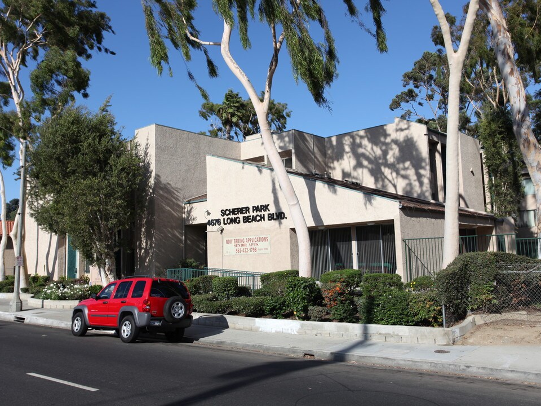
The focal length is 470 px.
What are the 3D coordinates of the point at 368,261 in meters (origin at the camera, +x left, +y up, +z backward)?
(-3.92, -2.34, -19.01)

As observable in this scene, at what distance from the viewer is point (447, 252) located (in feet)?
45.7

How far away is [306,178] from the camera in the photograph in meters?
20.1

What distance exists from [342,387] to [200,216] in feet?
60.2

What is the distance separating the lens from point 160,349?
11493 millimetres

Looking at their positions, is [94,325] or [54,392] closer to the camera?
[54,392]

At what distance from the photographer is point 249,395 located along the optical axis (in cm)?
691

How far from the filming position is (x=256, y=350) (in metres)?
11.7

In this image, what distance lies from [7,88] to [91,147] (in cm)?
1320

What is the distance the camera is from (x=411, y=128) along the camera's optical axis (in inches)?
943

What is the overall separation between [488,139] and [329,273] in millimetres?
15418

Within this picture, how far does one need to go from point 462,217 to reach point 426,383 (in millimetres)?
14799

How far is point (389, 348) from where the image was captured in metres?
10.6

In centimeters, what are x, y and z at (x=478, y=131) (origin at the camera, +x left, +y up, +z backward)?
(-1458, 503, -3313)

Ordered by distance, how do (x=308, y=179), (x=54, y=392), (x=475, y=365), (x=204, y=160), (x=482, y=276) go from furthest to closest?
1. (x=204, y=160)
2. (x=308, y=179)
3. (x=482, y=276)
4. (x=475, y=365)
5. (x=54, y=392)

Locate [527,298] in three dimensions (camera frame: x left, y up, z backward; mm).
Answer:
(-6554, -2425, -12078)

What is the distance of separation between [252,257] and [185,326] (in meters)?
9.08

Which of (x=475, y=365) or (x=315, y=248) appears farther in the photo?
(x=315, y=248)

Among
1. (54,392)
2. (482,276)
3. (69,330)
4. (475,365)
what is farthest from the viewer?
(69,330)

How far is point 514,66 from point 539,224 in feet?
18.4

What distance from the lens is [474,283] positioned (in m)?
12.1

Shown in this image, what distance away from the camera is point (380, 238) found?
18.8m

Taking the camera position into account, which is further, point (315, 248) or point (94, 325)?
point (315, 248)
